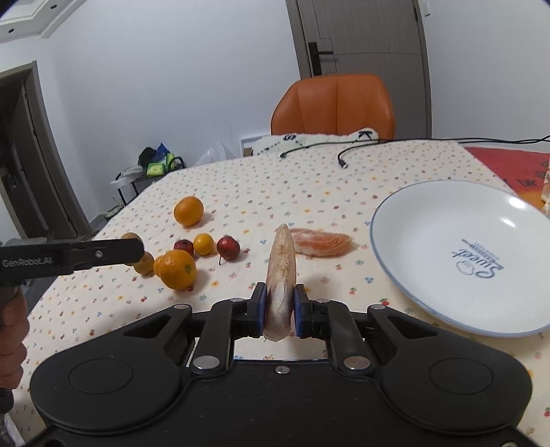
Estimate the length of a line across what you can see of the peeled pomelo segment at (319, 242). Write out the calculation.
Real size ≈ 2.4 cm
Edge pixels: (318, 256), (321, 231)
Apparent size = sqrt((321 - 318)^2 + (256 - 231)^2) = 25 px
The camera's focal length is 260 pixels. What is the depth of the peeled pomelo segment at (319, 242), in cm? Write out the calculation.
Depth = focal length * real size / apparent size = 260 * 2.4 / 25 = 25.0 cm
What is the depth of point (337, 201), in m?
0.335
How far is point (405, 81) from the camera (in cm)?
138.9
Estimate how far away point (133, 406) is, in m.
0.036
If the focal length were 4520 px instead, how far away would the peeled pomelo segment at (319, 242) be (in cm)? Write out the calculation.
Depth = focal length * real size / apparent size = 4520 * 2.4 / 25 = 433.9 cm
